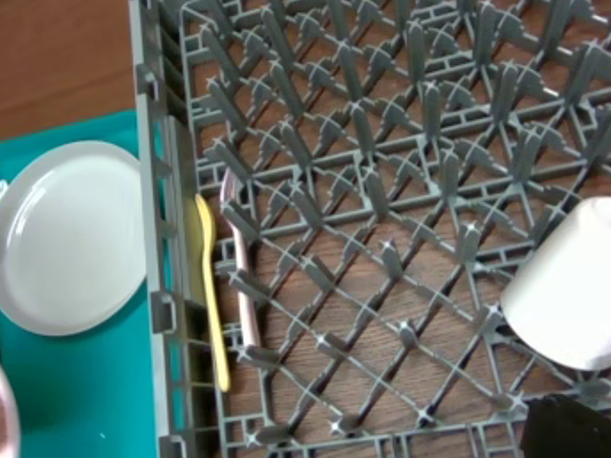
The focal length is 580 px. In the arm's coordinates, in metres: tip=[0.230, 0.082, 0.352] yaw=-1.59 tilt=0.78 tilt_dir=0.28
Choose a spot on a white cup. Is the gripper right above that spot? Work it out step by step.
White cup: pixel (581, 293)
Where the gripper would land: (388, 403)
Gap right in the picture ≈ 0.117 m
Gap up in the picture ≈ 0.061 m
Picture right, in the arm's axes = (cos(yaw), sin(yaw)) = (cos(-1.59), sin(-1.59)) = (-0.019, -1.000)
Picture up, in the arm's axes = (-sin(yaw), cos(yaw)) = (1.000, -0.019)
Move = gap right · picture right + gap up · picture up = 0.117 · (-0.019, -1.000) + 0.061 · (1.000, -0.019) = (0.059, -0.118) m
New position = tip + move = (0.230, 0.082) + (0.059, -0.118) = (0.289, -0.036) m
Length of the move = √(0.059² + (-0.118)²) = 0.132 m
Lined up (within 0.02 m)? 0.132 ≥ 0.02, so no
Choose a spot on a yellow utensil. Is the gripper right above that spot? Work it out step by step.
Yellow utensil: pixel (201, 205)
Where the gripper would land: (388, 403)
Gap right in the picture ≈ -0.141 m
Gap up in the picture ≈ 0.154 m
Picture right, in the arm's axes = (cos(yaw), sin(yaw)) = (cos(-1.59), sin(-1.59)) = (-0.019, -1.000)
Picture up, in the arm's axes = (-sin(yaw), cos(yaw)) = (1.000, -0.019)
Move = gap right · picture right + gap up · picture up = -0.141 · (-0.019, -1.000) + 0.154 · (1.000, -0.019) = (0.157, 0.138) m
New position = tip + move = (0.230, 0.082) + (0.157, 0.138) = (0.387, 0.220) m
Length of the move = √(0.157² + 0.138²) = 0.209 m
Lined up (within 0.02 m)? 0.209 ≥ 0.02, so no
